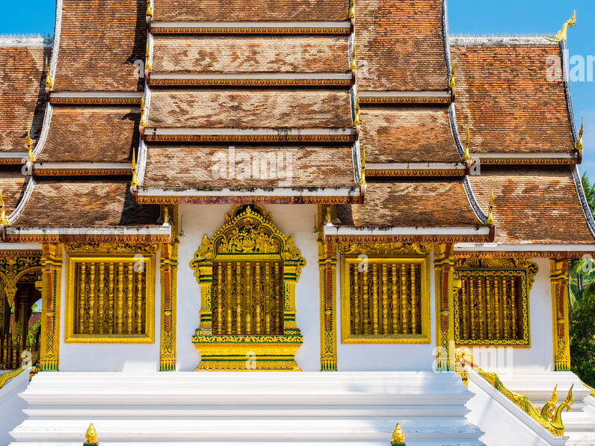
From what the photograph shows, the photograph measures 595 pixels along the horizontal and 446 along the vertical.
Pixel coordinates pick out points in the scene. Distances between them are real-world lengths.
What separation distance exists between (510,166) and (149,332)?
8.41 m

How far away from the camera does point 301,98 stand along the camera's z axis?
18.5m

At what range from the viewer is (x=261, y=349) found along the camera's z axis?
1739 cm

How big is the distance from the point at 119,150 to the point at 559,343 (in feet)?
31.4

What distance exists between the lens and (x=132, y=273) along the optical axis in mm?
17543

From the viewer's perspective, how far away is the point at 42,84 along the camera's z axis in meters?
20.6

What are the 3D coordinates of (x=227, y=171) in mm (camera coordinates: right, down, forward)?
(-1239, -914, 17117)

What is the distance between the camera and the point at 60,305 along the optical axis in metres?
17.4

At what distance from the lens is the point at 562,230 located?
1943 cm

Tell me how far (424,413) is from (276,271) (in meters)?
3.60

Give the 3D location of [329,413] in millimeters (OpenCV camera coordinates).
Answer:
(542, 3275, 16777)

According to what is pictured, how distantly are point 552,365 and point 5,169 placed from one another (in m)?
11.7

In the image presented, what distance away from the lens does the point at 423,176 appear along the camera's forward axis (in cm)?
1857

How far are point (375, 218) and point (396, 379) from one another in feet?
9.35

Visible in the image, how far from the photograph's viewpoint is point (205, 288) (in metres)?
17.5

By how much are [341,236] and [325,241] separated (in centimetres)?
31

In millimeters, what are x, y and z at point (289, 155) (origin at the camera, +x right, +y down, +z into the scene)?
(-144, -1223, 17584)

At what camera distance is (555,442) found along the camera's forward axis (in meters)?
16.6
